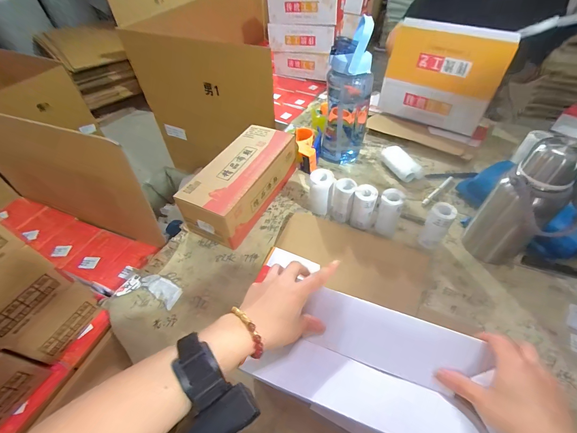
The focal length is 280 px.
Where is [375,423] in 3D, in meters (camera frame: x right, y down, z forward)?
(0.096, 0.226, 0.306)

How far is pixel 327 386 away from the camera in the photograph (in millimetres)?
322

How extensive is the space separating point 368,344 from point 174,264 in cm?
41.6

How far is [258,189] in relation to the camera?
60.7 cm

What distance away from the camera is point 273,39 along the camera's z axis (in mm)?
1363

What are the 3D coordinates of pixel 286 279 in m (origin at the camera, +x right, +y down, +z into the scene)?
(-0.002, 0.079, 0.349)

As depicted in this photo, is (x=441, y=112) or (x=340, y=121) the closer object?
(x=340, y=121)

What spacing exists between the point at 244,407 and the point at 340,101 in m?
0.649

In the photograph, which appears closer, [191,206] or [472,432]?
[472,432]

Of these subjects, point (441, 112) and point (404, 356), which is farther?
point (441, 112)

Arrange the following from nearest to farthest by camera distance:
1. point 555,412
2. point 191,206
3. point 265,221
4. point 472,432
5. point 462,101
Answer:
point 555,412 → point 472,432 → point 191,206 → point 265,221 → point 462,101

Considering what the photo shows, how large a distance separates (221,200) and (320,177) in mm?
219

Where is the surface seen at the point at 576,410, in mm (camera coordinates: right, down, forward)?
(425, 286, 411)

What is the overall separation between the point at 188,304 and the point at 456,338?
0.435 meters

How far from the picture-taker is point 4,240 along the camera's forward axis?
15.88 inches

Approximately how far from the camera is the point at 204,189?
573 millimetres

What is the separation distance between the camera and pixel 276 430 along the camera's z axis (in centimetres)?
42.3

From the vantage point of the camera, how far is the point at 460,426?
0.963 feet

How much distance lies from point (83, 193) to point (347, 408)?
33.27 inches

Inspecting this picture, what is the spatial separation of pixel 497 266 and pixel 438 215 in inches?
6.92

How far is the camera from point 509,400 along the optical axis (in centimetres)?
26.5

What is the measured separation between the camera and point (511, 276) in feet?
1.794

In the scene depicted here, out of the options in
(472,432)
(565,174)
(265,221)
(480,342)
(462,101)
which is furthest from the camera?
(462,101)
